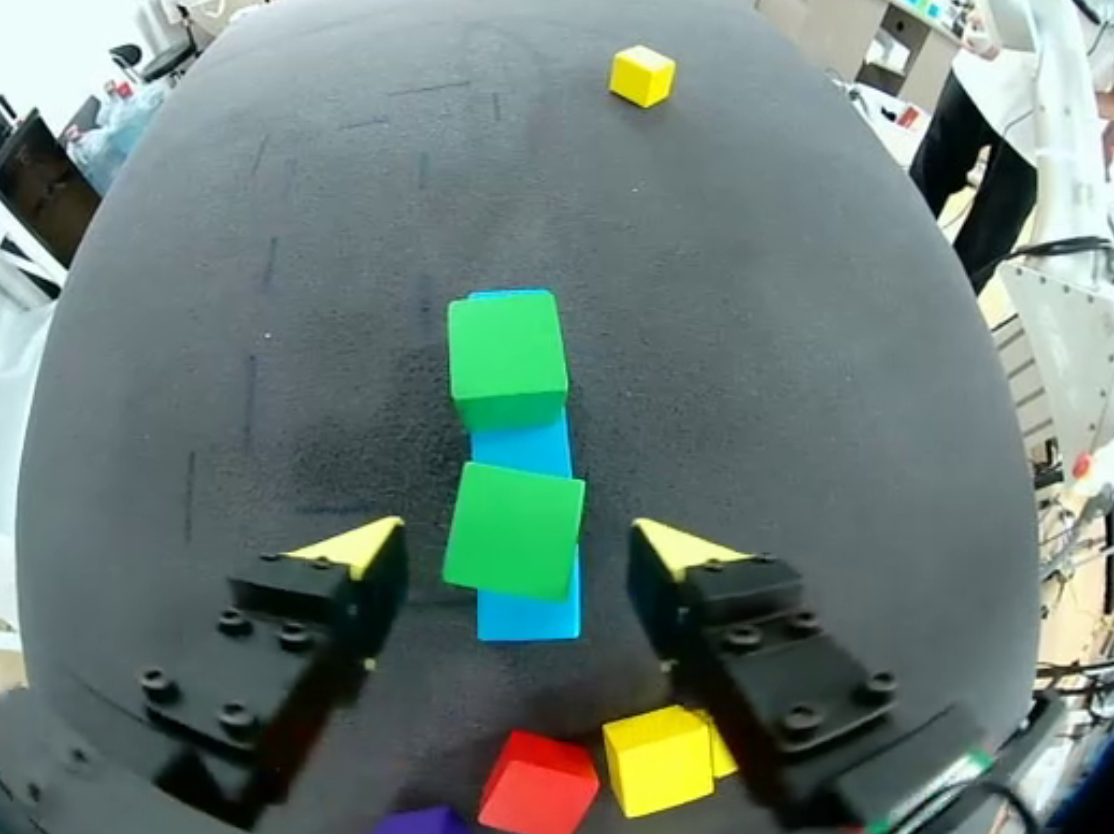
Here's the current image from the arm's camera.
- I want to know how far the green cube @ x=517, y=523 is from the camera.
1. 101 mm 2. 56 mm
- 1.
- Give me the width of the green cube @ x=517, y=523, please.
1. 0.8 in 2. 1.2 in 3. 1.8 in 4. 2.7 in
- 2.
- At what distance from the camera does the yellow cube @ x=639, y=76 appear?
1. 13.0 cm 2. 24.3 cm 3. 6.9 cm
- 2.
